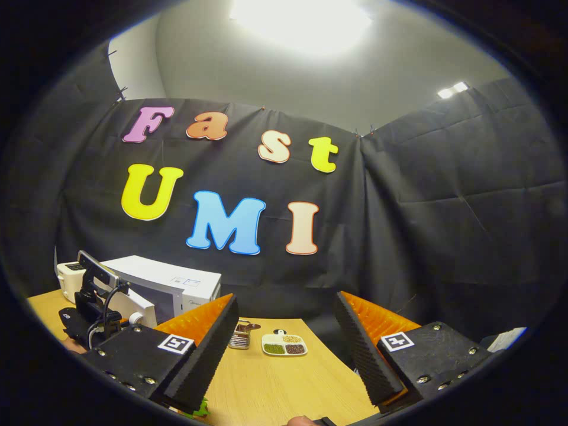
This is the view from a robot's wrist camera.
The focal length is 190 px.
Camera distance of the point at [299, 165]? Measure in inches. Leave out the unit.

40.3

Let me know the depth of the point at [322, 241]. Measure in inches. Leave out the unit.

37.5

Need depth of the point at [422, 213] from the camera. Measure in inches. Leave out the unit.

27.4

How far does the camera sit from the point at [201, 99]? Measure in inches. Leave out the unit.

36.1

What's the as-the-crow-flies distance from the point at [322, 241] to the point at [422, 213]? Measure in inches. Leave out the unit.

20.7

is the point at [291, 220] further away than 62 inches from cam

No

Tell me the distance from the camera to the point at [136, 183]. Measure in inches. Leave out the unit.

29.0

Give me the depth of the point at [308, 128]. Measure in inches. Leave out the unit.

43.8

